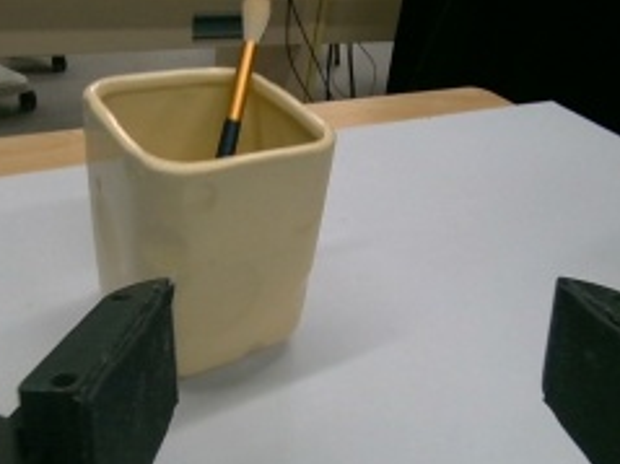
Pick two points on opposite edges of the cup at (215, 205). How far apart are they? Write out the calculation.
Physical size ≈ 13.0 cm
Opposite edges: (204, 67), (228, 362)
Apparent size = √((228 - 204)² + (362 - 67)²) = 296 px
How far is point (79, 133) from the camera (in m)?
0.454
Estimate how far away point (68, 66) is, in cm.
195.4
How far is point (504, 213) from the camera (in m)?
0.417
